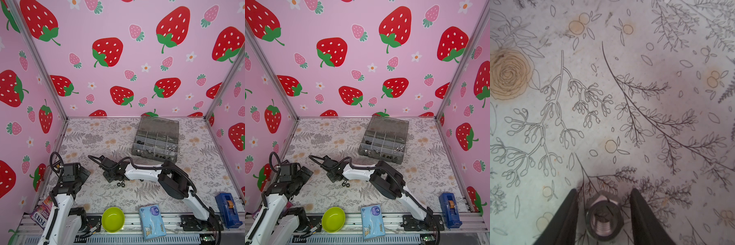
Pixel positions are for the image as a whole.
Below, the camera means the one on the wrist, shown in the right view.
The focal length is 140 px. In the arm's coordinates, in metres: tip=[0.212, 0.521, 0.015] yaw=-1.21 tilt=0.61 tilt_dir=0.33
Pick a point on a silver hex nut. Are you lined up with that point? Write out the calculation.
Silver hex nut: pixel (603, 216)
Where the gripper would land if lowered vertically: (603, 198)
Offset right in the image ≈ 0.000 m
Offset up in the image ≈ -0.013 m
Image right, in the arm's axes = (cos(yaw), sin(yaw)) = (cos(-1.21), sin(-1.21)) = (0.353, -0.936)
Image up, in the arm's axes = (-sin(yaw), cos(yaw)) = (0.936, 0.353)
Move = offset right × image right + offset up × image up = 0.000 × (0.353, -0.936) + (-0.013) × (0.936, 0.353) = (-0.012, -0.005) m
New position = tip + move = (0.212, 0.521) + (-0.012, -0.005) = (0.200, 0.516) m
Length of the move = √((-0.012)² + (-0.005)²) = 0.013 m
Lined up (within 0.02 m)? 0.013 < 0.02, so yes
